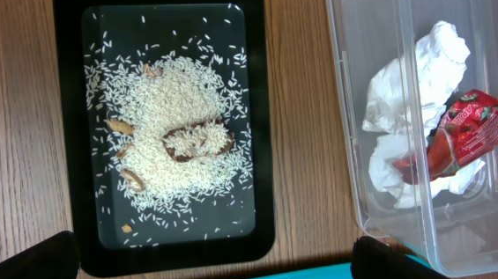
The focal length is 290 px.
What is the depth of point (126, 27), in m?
0.287
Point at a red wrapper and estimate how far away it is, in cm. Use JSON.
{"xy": [465, 140], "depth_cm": 30.2}
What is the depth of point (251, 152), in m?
0.310
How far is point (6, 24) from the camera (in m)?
0.276
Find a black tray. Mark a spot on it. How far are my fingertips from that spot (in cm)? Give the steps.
Where the fingertips would meet: pixel (214, 248), depth ≈ 9.5 cm
Black tray: pixel (242, 242), depth ≈ 31.3 cm
Forward = object depth - fingertip depth = 31.3 - 9.5 = 21.8 cm
Right of the fingertips ≈ 2.9 cm
Down from the fingertips ≈ 7.0 cm
Distance = √(forward² + right² + down²) = √(21.8² + 2.9² + 7.0²) = 23.1 cm
